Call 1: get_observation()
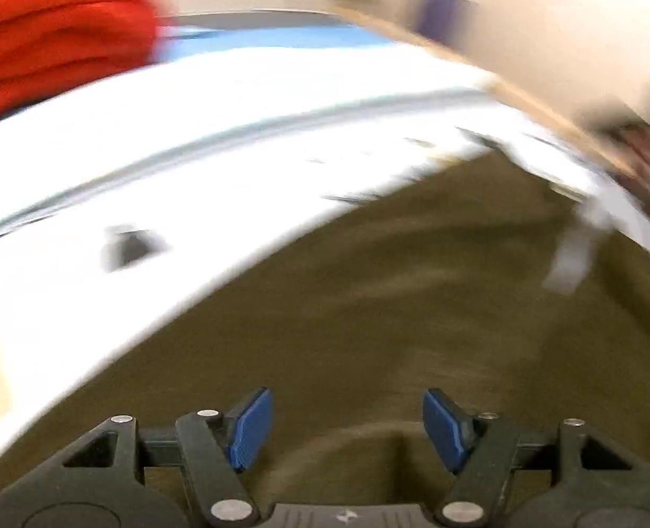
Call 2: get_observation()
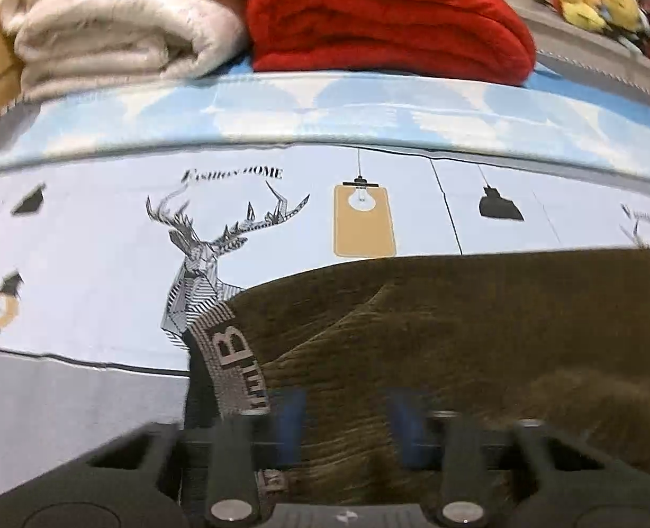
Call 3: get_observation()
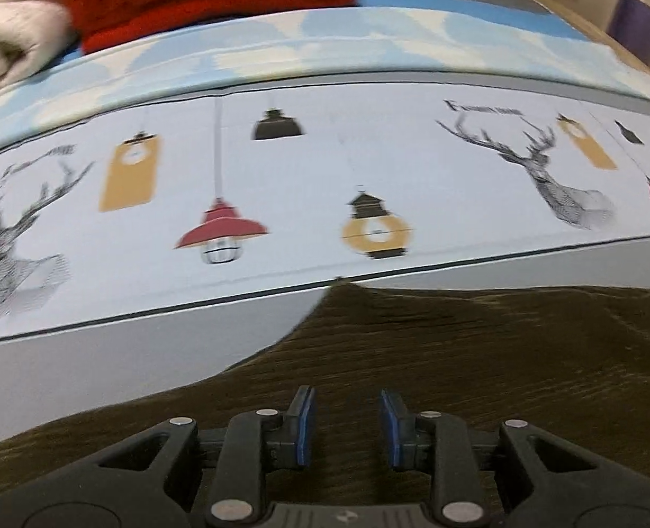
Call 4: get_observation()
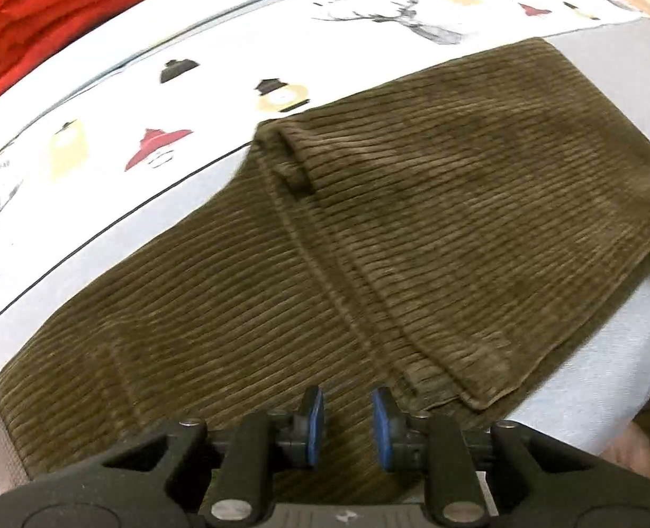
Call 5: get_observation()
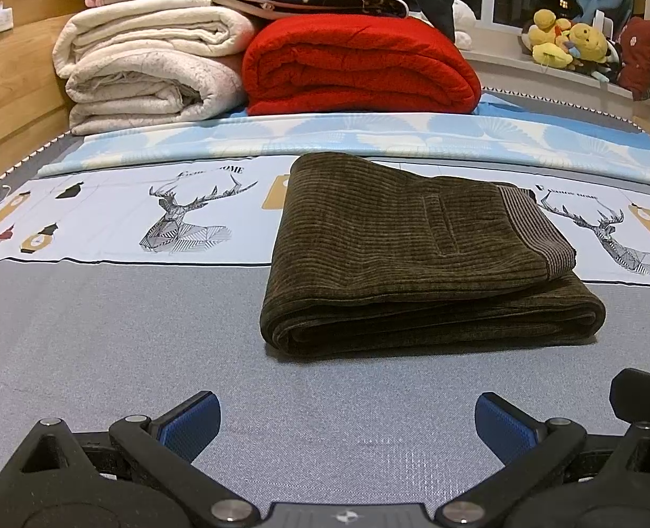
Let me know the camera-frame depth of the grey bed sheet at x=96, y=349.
13.3 inches
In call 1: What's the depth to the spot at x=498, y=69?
49.4 inches
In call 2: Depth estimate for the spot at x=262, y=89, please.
25.0 inches
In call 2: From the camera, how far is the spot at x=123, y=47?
24.8 inches
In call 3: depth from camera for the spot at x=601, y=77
25.8 inches
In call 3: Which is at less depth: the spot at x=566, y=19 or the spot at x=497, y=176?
the spot at x=497, y=176
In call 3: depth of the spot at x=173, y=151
15.9 inches
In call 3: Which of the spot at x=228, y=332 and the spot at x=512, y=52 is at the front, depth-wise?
the spot at x=228, y=332
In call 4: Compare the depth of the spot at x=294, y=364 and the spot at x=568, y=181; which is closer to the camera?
the spot at x=294, y=364
